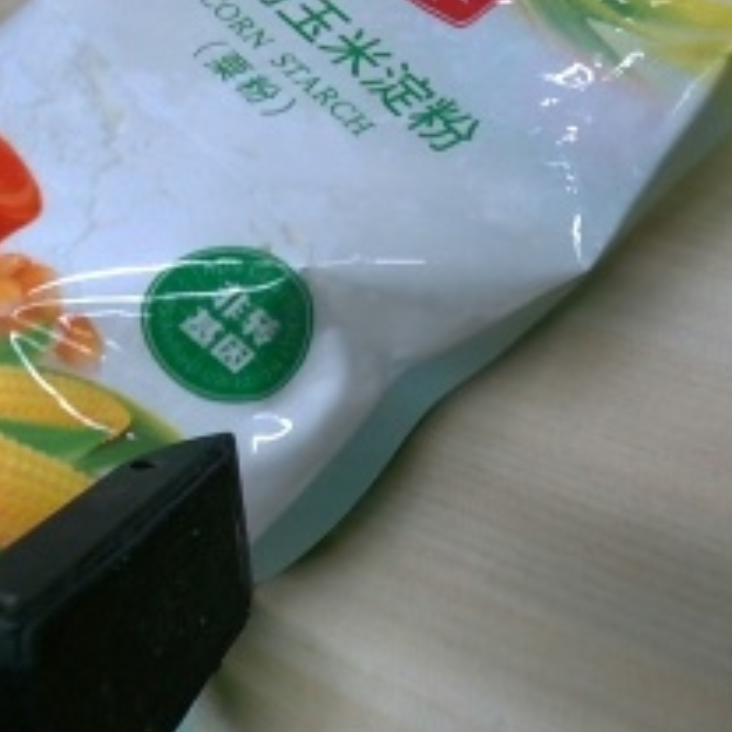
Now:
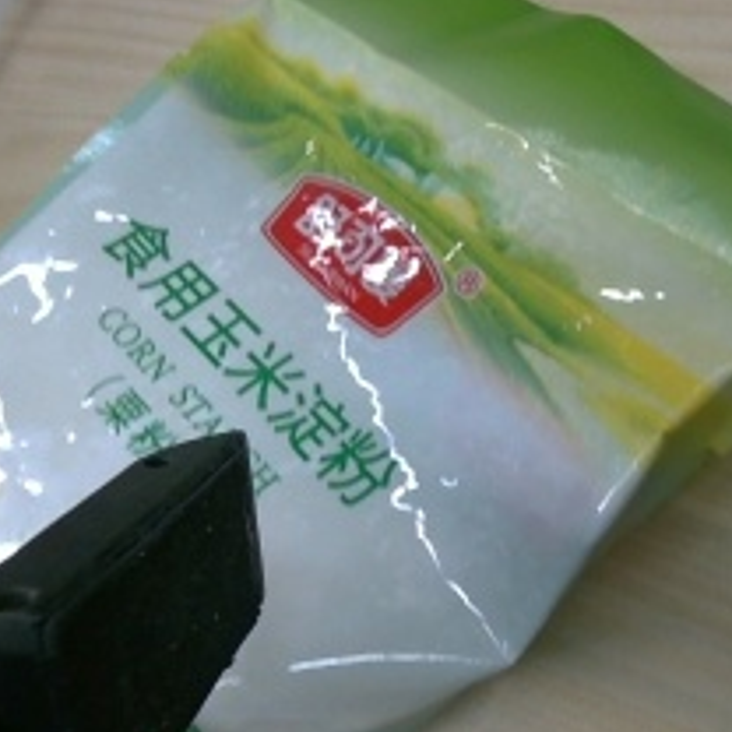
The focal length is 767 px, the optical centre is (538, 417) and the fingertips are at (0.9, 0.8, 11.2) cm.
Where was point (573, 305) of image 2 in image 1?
out of view
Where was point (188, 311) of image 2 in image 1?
out of view
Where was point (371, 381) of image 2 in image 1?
[452, 62]
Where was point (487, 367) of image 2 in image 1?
[561, 43]
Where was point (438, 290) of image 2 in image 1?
out of view
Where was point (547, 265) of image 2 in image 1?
out of view
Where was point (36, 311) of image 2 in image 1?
out of view
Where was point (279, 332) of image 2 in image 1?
[367, 22]
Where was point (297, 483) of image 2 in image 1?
[390, 131]
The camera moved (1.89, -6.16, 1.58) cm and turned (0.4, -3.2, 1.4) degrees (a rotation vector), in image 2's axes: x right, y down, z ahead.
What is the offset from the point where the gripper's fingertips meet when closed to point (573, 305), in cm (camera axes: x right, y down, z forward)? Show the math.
In image 1: out of view, so can't triangulate
Estimated depth ≈ 12.1 cm
Right of the camera = (x − centre x) × depth / focal length = (573 − 538) × 12.1 / 767 = 0.6 cm
Down from the camera = (y − centre y) × depth / focal length = (305 − 417) × 12.1 / 767 = -1.8 cm
Offset = (right, down, depth) − fingertips = (0.6, -1.8, 12.1) − (0.9, 0.8, 11.2) = (-0.3, -2.6, 0.9) cm
Between the fingers? no
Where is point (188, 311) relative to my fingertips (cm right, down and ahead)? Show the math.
In image 1: out of view, so can't triangulate
Estimated depth ≈ 13.4 cm
Right of the camera = (x − centre x) × depth / focal length = (188 − 538) × 13.4 / 767 = -6.1 cm
Down from the camera = (y − centre y) × depth / focal length = (311 − 417) × 13.4 / 767 = -1.9 cm
Offset = (right, down, depth) − fingertips = (-6.1, -1.9, 13.4) − (0.9, 0.8, 11.2) = (-7.0, -2.7, 2.2) cm
Between the fingers? no
